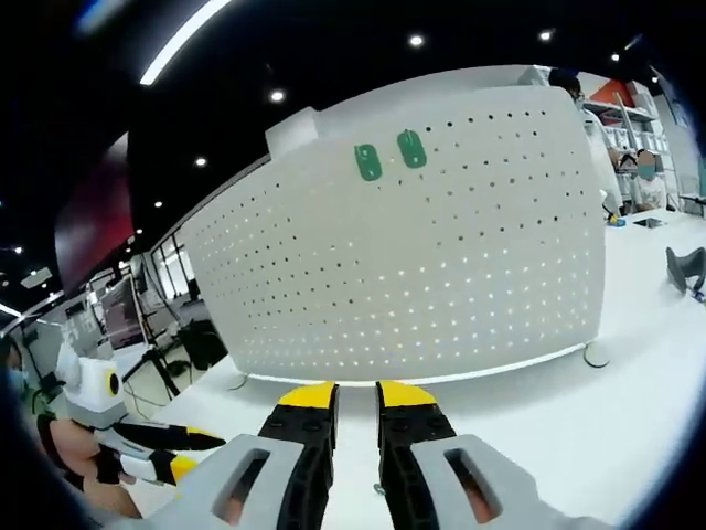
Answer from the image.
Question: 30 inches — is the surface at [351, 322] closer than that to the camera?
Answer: yes

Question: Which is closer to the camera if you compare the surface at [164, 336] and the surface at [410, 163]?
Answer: the surface at [410, 163]

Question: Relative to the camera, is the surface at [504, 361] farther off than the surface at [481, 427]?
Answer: yes

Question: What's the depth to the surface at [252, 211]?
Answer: roughly 12.4 inches

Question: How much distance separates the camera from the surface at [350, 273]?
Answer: roughly 11.7 inches

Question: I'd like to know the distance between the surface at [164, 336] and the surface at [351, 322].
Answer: roughly 185.4 inches

